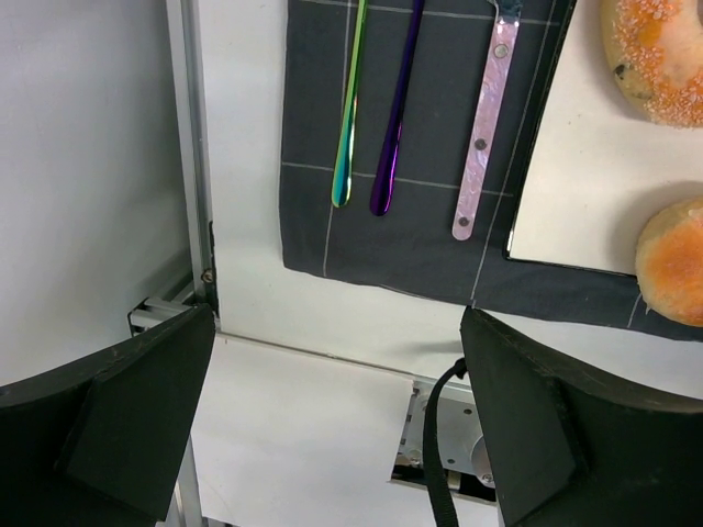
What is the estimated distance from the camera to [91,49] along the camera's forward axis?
29.2 centimetres

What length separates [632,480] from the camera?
61mm

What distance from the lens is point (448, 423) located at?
1.060 feet

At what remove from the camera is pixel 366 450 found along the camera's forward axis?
0.378 m

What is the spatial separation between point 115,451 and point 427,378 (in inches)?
10.53

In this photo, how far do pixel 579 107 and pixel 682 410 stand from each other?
0.641 feet

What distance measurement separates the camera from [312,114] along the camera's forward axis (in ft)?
0.816

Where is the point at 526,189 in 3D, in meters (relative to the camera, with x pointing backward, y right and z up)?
(-0.231, 0.092, 0.040)

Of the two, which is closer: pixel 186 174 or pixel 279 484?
pixel 186 174

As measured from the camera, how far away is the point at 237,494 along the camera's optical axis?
451 mm

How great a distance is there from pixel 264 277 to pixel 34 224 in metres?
0.155

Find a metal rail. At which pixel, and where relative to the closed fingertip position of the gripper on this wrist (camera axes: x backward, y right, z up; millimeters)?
(192, 154), offset (-172, -115, 101)

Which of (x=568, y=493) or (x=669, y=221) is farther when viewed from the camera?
(x=669, y=221)

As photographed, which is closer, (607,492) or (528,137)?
(607,492)

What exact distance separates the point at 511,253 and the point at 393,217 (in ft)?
0.241

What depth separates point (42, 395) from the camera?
7.3 centimetres

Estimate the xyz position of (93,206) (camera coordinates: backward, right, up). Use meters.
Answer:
(-0.328, -0.201, 0.044)

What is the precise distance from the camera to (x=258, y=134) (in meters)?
0.264
